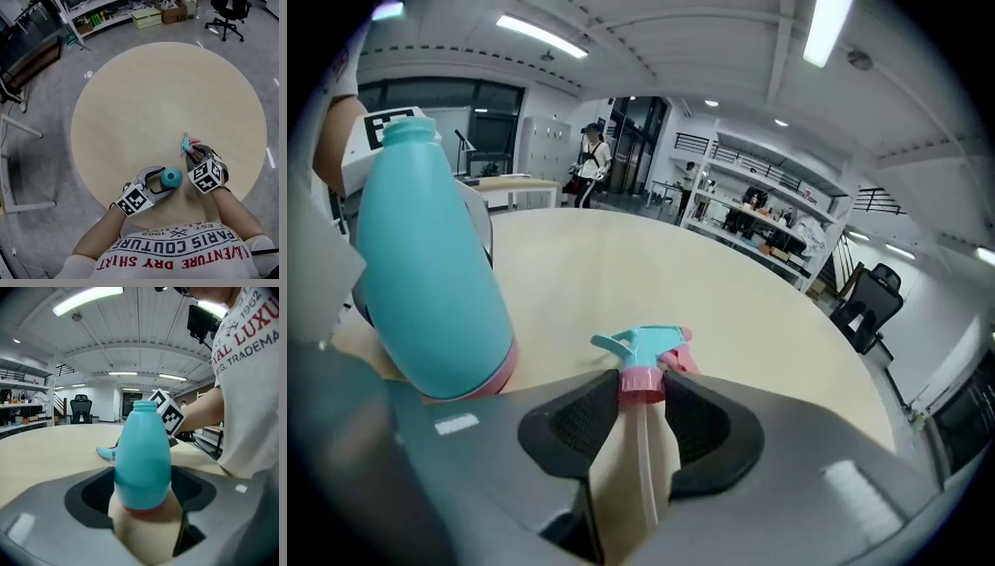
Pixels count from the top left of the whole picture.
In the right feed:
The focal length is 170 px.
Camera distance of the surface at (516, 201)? Estimated at 2.47 m.
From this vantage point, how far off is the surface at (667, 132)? That's 4.47 m.
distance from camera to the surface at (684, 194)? Approximately 4.00 m.
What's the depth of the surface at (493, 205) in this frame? The depth is 2.50 m.
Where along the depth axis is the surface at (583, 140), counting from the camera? Close to 2.85 m.
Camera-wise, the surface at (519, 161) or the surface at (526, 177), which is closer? the surface at (526, 177)
